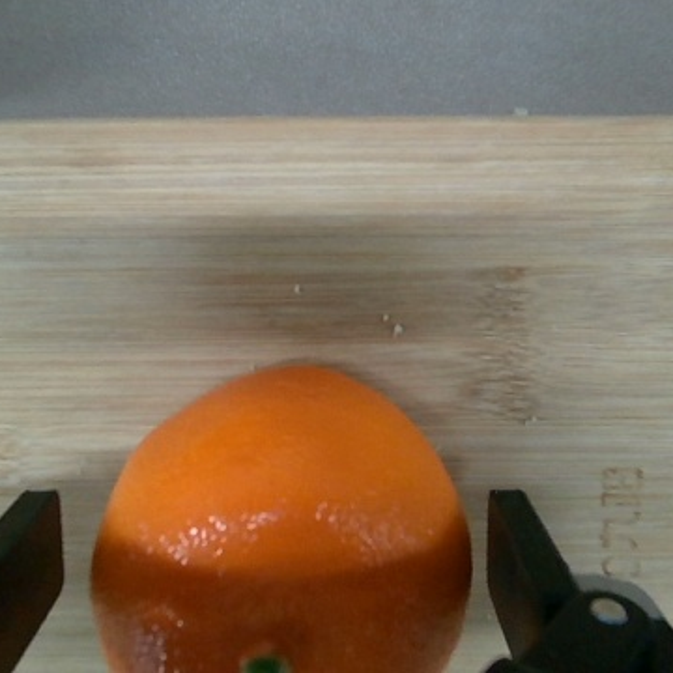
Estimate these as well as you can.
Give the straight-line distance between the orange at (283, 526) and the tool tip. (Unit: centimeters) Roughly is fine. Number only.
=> 4
